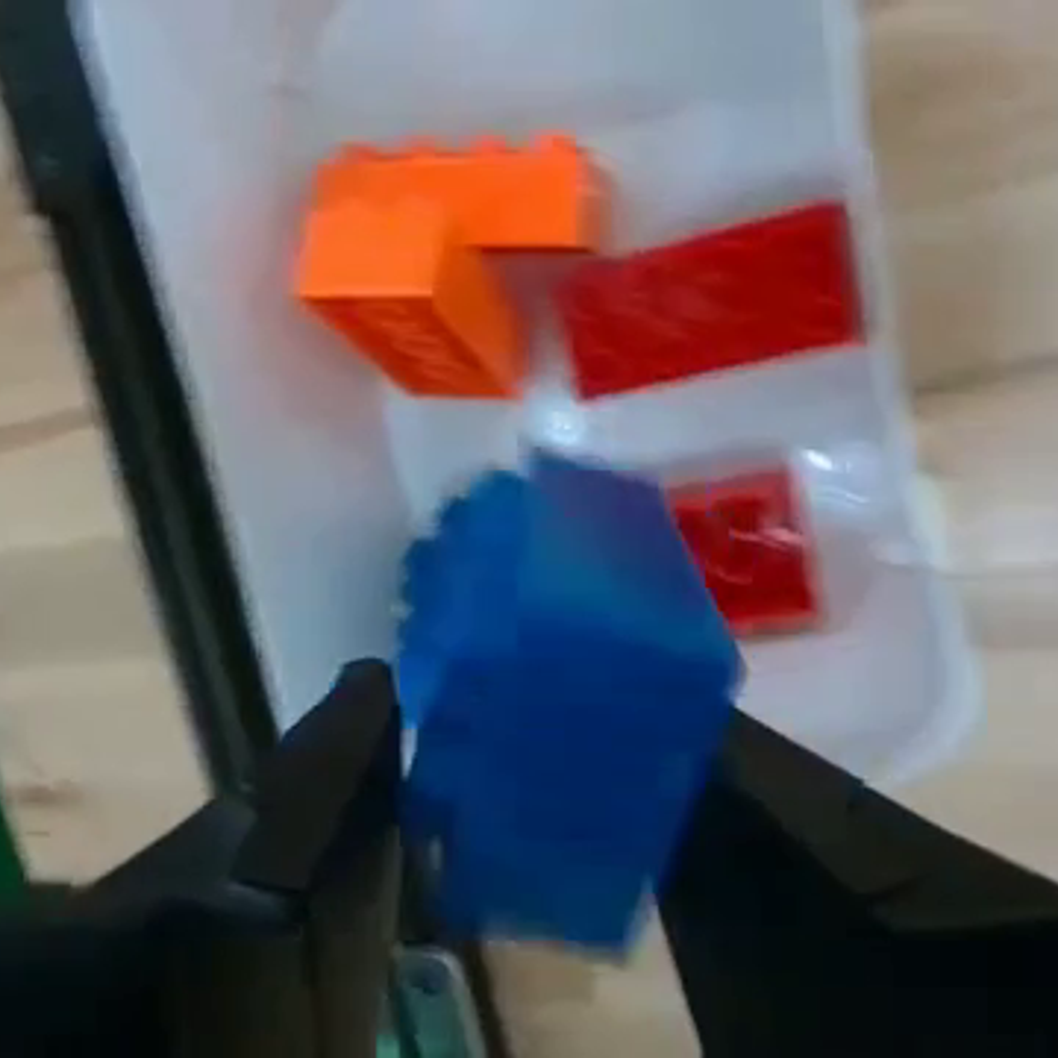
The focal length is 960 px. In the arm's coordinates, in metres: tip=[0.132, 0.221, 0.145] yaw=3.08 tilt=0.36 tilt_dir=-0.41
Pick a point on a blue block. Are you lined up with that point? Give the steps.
Blue block: at (556, 706)
Going straight down, the gripper lands at: (519, 704)
Error right in the image ≈ 0.010 m
Error up in the image ≈ 0.013 m
Image right, in the arm's axes = (cos(yaw), sin(yaw)) = (cos(3.08), sin(3.08)) = (-0.998, 0.062)
Image up, in the arm's axes = (-sin(yaw), cos(yaw)) = (-0.062, -0.998)
Move = error right · image right + error up · image up = 0.010 · (-0.998, 0.062) + 0.013 · (-0.062, -0.998) = (-0.011, -0.012) m
Goal = tip + move = (0.132, 0.221) + (-0.011, -0.012) = (0.121, 0.209) m
Length of the move = √((-0.011)² + (-0.012)²) = 0.016 m
Lined up (within 0.02 m)? 0.016 < 0.02, so yes
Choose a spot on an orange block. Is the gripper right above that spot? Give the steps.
Orange block: at (430, 251)
Going straight down, the gripper lands at: (519, 704)
Error right in the image ≈ -0.046 m
Error up in the image ≈ 0.056 m
Image right, in the arm's axes = (cos(yaw), sin(yaw)) = (cos(3.08), sin(3.08)) = (-0.998, 0.062)
Image up, in the arm's axes = (-sin(yaw), cos(yaw)) = (-0.062, -0.998)
Move = error right · image right + error up · image up = -0.046 · (-0.998, 0.062) + 0.056 · (-0.062, -0.998) = (0.042, -0.059) m
Goal = tip + move = (0.132, 0.221) + (0.042, -0.059) = (0.174, 0.162) m
Length of the move = √(0.042² + (-0.059)²) = 0.072 m
Lined up (within 0.02 m)? 0.072 ≥ 0.02, so no
